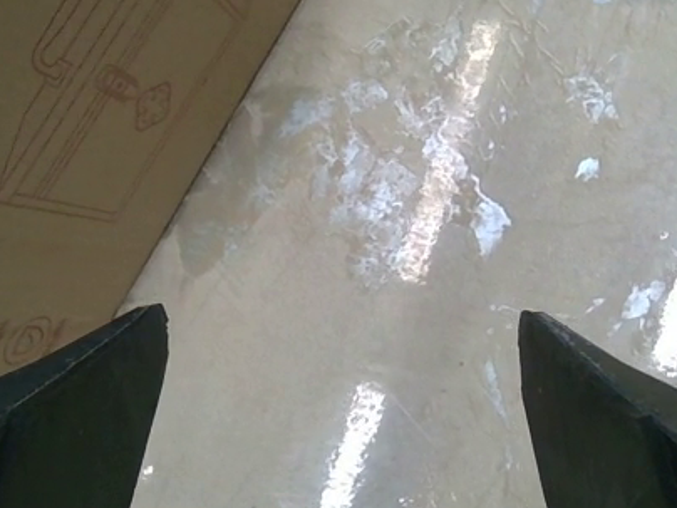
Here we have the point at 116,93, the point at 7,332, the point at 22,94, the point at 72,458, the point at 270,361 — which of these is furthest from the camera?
the point at 270,361

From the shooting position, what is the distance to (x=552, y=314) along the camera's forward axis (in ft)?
0.890

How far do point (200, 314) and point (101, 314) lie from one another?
0.045m

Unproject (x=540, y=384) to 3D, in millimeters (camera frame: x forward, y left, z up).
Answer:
(127, -39, -25)

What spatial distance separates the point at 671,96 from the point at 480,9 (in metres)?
0.091

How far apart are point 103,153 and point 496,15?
177 millimetres

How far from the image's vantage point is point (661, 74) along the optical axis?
10.43 inches

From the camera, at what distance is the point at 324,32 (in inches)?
12.01

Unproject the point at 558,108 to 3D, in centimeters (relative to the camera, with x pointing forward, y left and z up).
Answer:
(27.5, -9.6, 6.3)

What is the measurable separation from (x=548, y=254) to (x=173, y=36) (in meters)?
0.174

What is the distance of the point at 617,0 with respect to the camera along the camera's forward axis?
271 mm

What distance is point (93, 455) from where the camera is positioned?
11.2cm

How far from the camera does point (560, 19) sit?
10.91 inches

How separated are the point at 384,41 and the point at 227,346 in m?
0.159

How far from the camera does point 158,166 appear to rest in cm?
28.0

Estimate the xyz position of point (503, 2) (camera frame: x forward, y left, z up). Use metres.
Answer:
(0.284, -0.074, 0.113)

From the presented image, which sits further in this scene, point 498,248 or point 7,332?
point 498,248

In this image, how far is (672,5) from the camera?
10.44 inches

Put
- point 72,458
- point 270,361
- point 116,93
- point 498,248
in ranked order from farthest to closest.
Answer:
point 270,361
point 498,248
point 116,93
point 72,458

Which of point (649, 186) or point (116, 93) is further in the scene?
point (649, 186)

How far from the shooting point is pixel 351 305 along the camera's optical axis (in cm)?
29.4

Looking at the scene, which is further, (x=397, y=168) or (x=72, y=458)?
(x=397, y=168)

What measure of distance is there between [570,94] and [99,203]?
7.90 inches
